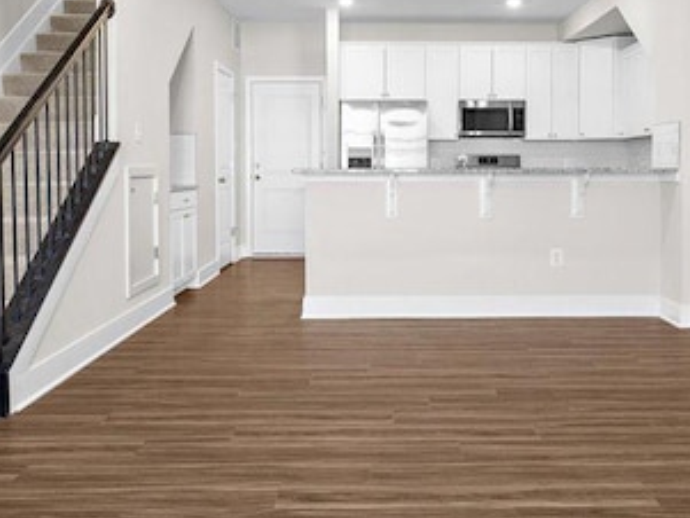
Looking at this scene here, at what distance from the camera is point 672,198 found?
5.01 metres

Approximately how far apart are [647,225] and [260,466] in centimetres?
371

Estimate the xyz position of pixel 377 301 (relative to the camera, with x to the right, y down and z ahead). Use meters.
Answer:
(0.25, 0.29, 5.44)

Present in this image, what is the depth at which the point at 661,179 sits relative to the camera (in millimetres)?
5138

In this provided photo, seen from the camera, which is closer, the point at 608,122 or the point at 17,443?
the point at 17,443

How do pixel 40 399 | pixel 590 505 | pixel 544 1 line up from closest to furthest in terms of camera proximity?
pixel 590 505 < pixel 40 399 < pixel 544 1

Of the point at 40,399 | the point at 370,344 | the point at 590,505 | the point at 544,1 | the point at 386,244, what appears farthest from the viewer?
the point at 544,1

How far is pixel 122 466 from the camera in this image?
9.15 ft

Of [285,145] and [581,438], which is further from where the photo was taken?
[285,145]

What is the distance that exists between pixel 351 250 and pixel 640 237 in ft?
6.99

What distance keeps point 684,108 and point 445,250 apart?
192 centimetres

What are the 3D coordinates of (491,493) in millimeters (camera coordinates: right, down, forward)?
(484, 752, 2447)

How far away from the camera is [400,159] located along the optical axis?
7783mm

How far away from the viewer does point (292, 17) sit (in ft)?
26.5

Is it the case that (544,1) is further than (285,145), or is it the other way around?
(285,145)

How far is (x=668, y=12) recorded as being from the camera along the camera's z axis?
4.85 m

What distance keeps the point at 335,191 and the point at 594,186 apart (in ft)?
6.25

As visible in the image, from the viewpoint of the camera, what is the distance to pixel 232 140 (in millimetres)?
8247

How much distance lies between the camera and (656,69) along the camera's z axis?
5088mm

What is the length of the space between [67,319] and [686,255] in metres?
3.83

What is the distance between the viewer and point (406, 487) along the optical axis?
8.29 ft

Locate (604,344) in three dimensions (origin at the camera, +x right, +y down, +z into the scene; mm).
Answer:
(1577, 510, 4423)

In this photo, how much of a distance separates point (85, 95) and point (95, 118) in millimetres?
142
